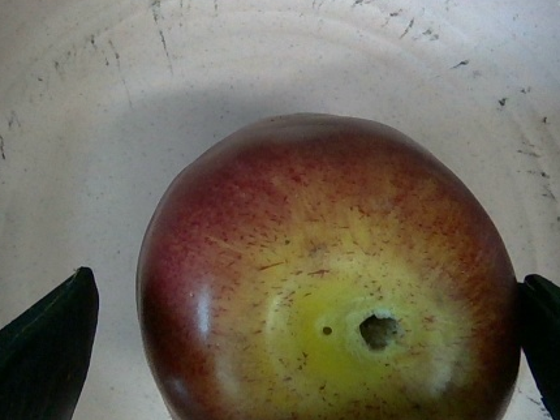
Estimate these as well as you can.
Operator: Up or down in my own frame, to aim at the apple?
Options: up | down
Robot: up
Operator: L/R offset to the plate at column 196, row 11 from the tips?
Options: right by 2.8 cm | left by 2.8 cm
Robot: left by 2.8 cm
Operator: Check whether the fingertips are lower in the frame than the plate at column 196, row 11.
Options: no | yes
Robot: yes
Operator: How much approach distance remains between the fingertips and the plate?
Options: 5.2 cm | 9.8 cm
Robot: 9.8 cm
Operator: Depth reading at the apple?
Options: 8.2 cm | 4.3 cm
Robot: 8.2 cm
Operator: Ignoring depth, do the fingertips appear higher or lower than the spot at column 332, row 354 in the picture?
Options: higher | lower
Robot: higher
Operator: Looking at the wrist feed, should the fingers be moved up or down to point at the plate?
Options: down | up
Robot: up
